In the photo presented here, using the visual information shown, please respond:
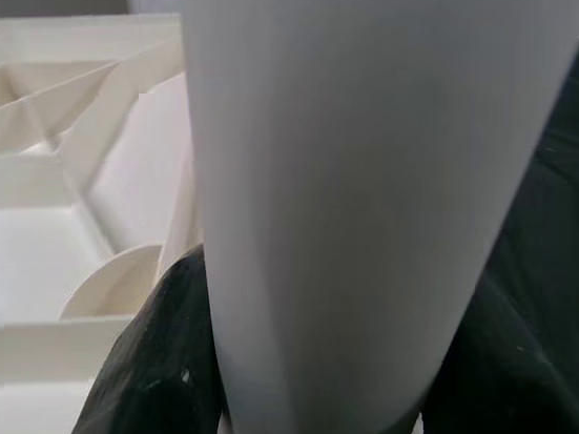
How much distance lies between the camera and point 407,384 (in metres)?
0.058

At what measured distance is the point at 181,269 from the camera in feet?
0.224

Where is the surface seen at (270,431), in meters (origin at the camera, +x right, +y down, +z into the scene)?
(-0.003, 0.032, 0.063)

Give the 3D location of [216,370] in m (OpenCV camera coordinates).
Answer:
(-0.011, 0.023, 0.063)

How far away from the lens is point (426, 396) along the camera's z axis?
6.3cm

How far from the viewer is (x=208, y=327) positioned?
0.061 meters

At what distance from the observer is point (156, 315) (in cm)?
6.1

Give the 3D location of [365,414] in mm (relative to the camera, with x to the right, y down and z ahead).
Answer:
(10, 27, 59)

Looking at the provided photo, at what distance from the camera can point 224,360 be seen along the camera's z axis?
62 millimetres

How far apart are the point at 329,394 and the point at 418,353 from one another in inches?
0.51

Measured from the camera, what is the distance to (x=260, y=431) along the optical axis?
0.064m

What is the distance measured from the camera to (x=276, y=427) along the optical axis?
6.2cm

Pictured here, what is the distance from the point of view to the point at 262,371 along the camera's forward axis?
0.191 feet
